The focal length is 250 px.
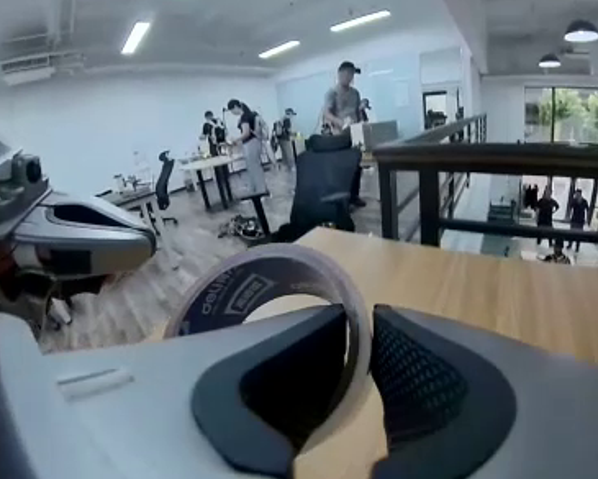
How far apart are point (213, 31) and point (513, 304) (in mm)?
7103

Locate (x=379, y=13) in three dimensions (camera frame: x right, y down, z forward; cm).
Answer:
(121.1, -395.6, 310.2)

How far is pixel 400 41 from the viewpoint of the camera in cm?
398.8

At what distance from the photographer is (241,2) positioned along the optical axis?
363.7 centimetres

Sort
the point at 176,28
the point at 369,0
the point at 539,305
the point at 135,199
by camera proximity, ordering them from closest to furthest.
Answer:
the point at 539,305, the point at 135,199, the point at 369,0, the point at 176,28

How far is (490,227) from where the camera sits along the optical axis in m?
0.584

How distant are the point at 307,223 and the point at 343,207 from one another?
51.2cm

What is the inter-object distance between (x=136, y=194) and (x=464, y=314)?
8.411ft

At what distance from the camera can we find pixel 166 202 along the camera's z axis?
378.5cm

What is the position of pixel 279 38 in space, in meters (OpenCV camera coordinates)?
(-0.807, -5.232, 5.399)

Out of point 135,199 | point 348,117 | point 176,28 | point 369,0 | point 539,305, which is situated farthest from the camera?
point 176,28

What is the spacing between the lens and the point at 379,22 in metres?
3.970

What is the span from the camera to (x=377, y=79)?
4.681 metres

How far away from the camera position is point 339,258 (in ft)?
2.256

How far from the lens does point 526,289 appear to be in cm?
38.2

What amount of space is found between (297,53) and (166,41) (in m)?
3.207

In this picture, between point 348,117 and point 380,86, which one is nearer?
point 348,117

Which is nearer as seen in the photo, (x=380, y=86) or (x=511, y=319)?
(x=511, y=319)

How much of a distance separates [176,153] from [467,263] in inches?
255.34

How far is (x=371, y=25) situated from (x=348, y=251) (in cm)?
602.9

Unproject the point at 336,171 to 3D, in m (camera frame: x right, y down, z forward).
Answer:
(0.249, -0.465, 1.646)

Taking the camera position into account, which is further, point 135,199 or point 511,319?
point 135,199

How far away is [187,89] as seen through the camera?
535.1 cm
